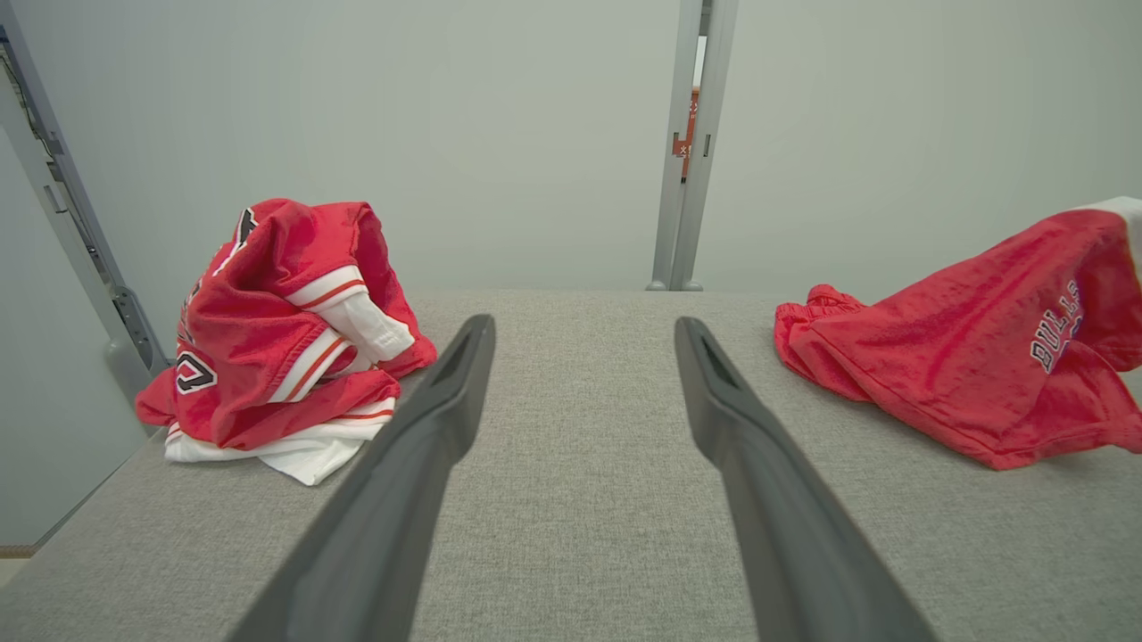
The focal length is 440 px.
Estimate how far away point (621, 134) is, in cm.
69.5
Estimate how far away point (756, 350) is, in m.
0.37
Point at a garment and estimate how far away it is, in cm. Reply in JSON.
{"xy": [303, 340], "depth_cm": 25.1}
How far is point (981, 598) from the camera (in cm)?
19.5
